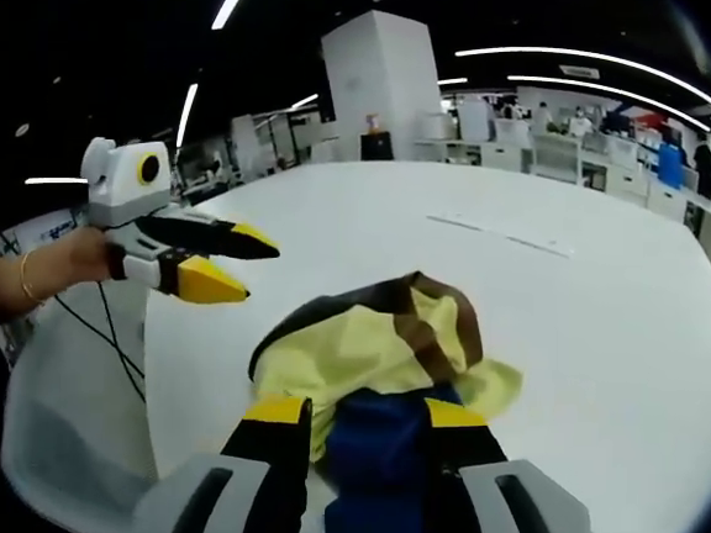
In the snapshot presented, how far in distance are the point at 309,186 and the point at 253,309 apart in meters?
0.799

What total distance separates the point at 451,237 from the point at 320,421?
0.372 metres

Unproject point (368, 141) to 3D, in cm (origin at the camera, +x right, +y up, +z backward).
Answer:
(13.9, 138.0, -264.5)

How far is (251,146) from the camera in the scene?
5.014m

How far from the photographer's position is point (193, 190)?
13.597ft

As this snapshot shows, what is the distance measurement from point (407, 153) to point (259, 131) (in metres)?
3.934

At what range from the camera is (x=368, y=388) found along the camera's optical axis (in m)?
0.153

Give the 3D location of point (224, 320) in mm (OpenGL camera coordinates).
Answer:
(-186, -74, -331)

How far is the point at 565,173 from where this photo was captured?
1.491 m

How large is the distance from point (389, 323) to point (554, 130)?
5.953 meters

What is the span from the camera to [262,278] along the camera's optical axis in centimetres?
41.7

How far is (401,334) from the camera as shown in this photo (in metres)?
0.167

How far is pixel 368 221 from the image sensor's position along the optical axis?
1.813 ft

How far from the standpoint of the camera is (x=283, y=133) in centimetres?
525.5

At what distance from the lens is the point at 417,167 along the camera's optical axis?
104.4cm

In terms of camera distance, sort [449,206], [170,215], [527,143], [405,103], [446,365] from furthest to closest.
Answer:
[405,103] → [527,143] → [449,206] → [170,215] → [446,365]

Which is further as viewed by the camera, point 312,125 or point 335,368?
point 312,125

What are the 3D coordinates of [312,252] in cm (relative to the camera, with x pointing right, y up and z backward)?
(-7.7, 2.6, -46.8)

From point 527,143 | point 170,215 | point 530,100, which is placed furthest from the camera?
point 530,100

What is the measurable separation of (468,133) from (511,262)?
7.626 ft

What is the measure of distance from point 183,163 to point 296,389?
5876mm

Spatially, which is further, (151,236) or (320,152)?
(320,152)

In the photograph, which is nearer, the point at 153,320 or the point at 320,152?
the point at 153,320
